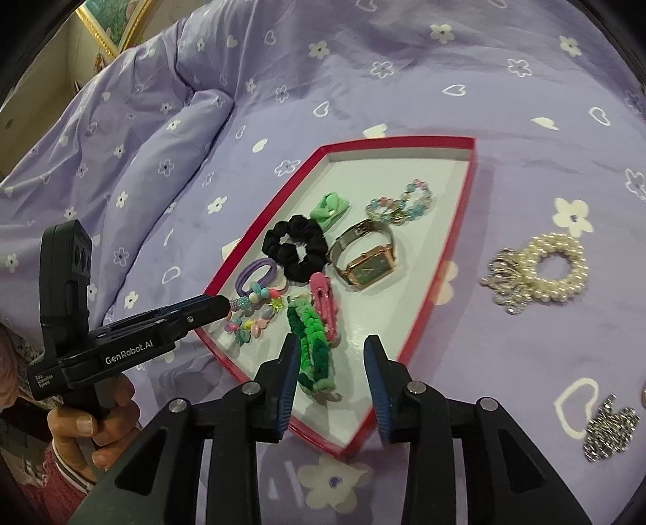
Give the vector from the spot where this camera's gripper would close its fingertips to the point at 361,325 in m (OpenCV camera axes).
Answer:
(0.023, -0.002, 0.045)

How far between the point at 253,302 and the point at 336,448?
154mm

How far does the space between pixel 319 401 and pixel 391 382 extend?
9.1 centimetres

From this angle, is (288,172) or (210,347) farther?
(288,172)

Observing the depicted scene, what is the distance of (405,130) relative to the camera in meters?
0.285

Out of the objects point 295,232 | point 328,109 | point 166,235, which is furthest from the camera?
point 166,235

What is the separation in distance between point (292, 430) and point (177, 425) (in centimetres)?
8.7

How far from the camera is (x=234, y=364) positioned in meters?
0.192

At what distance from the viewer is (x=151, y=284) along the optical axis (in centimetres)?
36.6

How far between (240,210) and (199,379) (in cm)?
24.5

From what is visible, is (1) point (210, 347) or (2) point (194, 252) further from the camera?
(2) point (194, 252)

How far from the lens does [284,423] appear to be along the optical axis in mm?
70

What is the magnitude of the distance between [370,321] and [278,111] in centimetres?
50.2

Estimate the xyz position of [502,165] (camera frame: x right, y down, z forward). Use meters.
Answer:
(0.175, -0.113, 0.187)

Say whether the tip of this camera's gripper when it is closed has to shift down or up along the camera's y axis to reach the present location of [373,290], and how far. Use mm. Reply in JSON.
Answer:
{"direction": "up", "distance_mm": 26}

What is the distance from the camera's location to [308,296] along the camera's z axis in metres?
0.204

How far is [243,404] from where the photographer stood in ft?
0.224

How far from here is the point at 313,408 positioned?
0.501 ft

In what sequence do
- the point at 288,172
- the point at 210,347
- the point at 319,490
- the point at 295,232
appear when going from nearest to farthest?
the point at 319,490, the point at 210,347, the point at 295,232, the point at 288,172

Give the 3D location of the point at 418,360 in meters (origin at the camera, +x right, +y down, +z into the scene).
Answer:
(0.056, 0.052, 0.141)

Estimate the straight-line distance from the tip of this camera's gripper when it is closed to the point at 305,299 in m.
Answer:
0.071

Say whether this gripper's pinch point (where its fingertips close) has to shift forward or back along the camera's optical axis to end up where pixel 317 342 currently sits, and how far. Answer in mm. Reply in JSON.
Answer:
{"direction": "forward", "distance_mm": 26}

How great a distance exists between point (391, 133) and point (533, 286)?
27.7 centimetres

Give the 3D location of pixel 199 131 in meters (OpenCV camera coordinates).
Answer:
(-0.348, -0.393, 0.523)

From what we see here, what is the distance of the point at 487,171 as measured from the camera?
19.4cm

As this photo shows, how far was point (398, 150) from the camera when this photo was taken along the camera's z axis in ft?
0.846

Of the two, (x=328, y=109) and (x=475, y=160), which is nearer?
(x=475, y=160)
